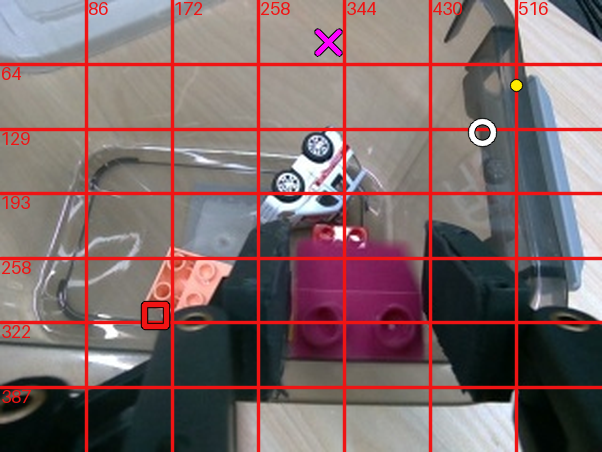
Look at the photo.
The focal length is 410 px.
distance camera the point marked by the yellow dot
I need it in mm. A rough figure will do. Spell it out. One hundred thirty-eight millimetres.
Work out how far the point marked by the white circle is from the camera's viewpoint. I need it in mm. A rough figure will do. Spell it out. One hundred forty-eight millimetres.
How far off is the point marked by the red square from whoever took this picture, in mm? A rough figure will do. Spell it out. Two hundred twenty-nine millimetres.
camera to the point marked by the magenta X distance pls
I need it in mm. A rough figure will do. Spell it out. Three hundred thirteen millimetres.
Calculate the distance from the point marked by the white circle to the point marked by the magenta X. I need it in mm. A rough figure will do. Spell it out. Two hundred two millimetres.
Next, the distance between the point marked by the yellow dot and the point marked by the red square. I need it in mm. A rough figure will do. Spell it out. Two hundred five millimetres.
